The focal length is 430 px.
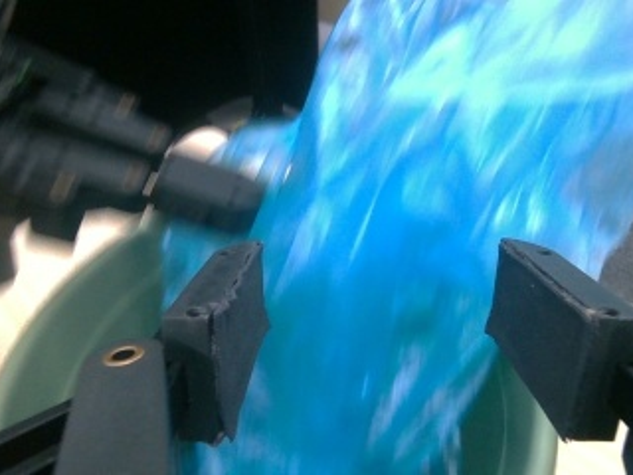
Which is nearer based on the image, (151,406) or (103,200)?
(151,406)

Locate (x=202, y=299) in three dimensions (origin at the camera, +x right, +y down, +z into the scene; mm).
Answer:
(-20, 11, 78)

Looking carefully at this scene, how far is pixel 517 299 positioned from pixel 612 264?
4.648ft

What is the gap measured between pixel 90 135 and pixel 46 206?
3.9 centimetres

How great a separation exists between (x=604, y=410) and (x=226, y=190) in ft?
0.46

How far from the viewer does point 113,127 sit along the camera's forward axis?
0.18 metres

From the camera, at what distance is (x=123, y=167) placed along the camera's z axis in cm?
17.3

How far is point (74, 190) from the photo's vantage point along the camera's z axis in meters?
0.16

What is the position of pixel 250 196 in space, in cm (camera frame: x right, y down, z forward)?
(-2.7, -1.7, 17.7)

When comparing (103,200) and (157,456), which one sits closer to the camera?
(157,456)

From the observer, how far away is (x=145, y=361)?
0.221ft

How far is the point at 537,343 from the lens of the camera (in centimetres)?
8.6

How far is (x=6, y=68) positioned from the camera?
174 mm

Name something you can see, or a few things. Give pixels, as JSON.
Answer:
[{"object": "blurred bag", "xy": [436, 149]}]

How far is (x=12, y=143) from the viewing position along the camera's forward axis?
0.523 ft

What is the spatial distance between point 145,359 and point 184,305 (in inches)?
0.44

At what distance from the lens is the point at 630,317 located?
0.221ft

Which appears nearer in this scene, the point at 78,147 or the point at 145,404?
the point at 145,404
